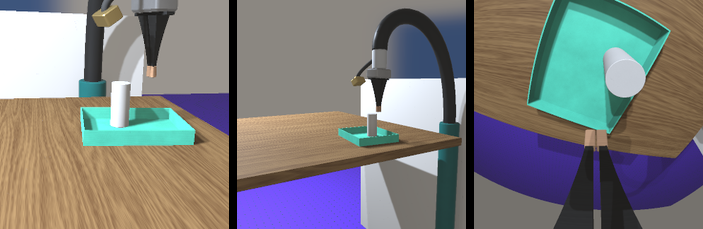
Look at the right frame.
left or right of the gripper, the cylinder located at <622, 73>?
I'd say right.
How far ahead of the fingertips, along the approach axis, is the cylinder located at <622, 73>?
12 millimeters.
